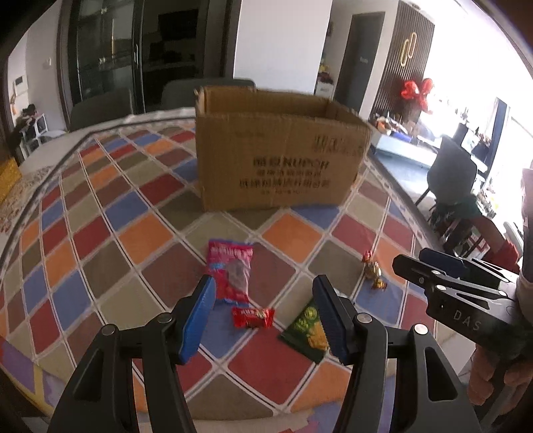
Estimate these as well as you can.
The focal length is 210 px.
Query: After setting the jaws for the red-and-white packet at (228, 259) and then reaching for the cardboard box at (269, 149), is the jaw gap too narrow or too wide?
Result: too narrow
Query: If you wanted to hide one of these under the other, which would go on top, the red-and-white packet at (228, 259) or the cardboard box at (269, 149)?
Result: the cardboard box
